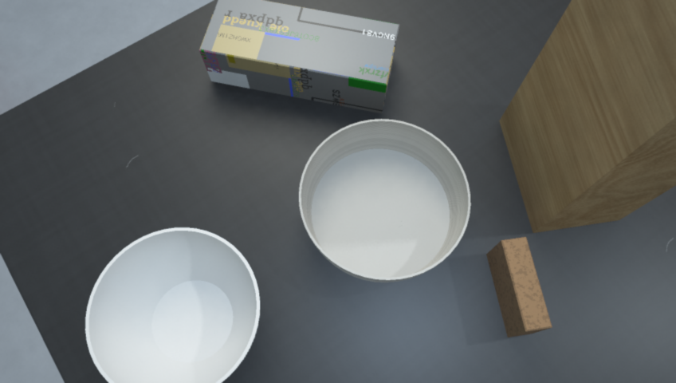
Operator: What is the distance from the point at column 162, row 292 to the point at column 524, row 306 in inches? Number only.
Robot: 8.7
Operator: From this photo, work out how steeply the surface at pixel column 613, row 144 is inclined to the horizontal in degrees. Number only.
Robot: 90
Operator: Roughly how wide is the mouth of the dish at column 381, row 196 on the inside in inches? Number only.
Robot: 4.1
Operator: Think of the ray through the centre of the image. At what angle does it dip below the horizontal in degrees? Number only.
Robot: 69
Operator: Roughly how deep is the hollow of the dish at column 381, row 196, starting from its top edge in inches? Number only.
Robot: 1.2
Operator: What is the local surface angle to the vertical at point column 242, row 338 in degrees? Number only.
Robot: 30
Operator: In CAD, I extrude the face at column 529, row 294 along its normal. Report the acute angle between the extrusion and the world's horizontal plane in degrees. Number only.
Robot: 90
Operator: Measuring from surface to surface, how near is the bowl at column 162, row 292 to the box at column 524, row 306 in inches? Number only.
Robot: 5.8
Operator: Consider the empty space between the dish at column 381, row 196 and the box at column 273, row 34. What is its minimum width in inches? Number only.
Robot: 1.0
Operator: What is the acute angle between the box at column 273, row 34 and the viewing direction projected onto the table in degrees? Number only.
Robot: 79
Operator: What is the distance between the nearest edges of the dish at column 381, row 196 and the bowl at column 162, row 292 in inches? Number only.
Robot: 1.6
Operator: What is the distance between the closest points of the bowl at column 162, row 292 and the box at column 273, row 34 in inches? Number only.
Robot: 4.9
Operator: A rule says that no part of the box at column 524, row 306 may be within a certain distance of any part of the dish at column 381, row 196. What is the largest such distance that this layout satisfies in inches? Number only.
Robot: 0.9
